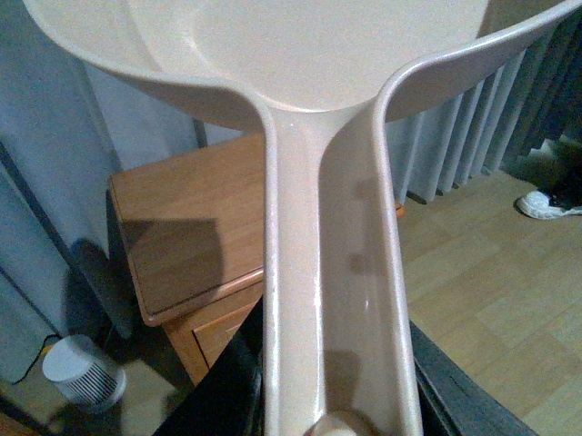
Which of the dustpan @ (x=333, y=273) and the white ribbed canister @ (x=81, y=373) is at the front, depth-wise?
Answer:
The dustpan, by the look of it.
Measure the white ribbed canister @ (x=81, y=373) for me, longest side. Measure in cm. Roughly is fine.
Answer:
Estimated 21 cm.
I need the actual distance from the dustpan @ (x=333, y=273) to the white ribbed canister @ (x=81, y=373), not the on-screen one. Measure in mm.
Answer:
roughly 895 mm
